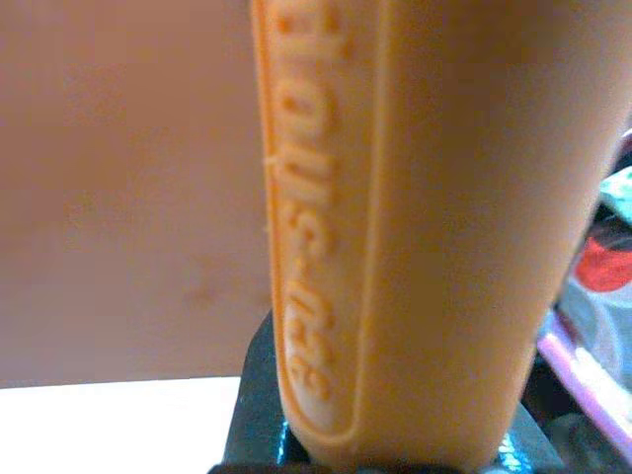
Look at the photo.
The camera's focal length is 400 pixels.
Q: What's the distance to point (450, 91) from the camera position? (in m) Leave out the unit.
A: 0.043
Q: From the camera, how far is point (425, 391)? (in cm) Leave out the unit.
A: 6.0
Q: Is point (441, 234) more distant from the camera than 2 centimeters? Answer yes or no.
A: Yes.
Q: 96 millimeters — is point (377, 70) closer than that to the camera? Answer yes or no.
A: Yes.
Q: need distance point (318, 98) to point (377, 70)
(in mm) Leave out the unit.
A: 8
